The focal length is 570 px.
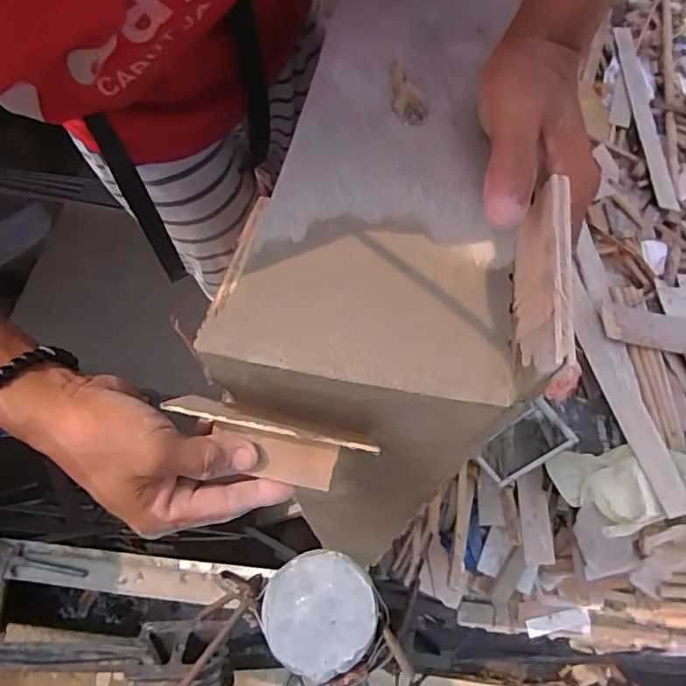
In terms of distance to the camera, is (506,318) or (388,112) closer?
(506,318)

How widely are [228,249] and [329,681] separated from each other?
0.475 metres

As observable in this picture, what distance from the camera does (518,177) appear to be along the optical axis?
0.268 meters

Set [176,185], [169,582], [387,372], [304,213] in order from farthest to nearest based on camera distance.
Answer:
[169,582] > [176,185] > [304,213] > [387,372]

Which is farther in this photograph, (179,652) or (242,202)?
(242,202)

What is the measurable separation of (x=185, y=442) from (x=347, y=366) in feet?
0.325

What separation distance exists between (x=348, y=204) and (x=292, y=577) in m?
0.207

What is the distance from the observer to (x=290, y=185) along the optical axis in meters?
0.332

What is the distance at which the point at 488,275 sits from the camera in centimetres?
30.7

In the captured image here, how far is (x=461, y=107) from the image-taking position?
1.142 feet

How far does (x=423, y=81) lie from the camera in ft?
1.173

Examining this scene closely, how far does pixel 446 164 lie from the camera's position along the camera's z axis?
33.3cm

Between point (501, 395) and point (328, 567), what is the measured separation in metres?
0.132

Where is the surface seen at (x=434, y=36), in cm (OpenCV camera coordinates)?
(6.0, -20.0, 37.5)

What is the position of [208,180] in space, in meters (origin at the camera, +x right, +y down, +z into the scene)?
(-0.139, -0.168, 0.596)

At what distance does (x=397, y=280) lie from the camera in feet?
1.005

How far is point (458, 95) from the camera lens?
0.352m

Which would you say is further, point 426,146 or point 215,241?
point 215,241

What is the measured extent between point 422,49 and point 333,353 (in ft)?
0.710

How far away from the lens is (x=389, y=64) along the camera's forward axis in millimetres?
364

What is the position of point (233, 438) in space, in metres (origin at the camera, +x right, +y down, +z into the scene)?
(-0.063, 0.055, 0.328)

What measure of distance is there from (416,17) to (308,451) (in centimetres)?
29.4

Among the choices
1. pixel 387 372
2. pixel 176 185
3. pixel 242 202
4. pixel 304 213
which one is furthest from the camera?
pixel 242 202
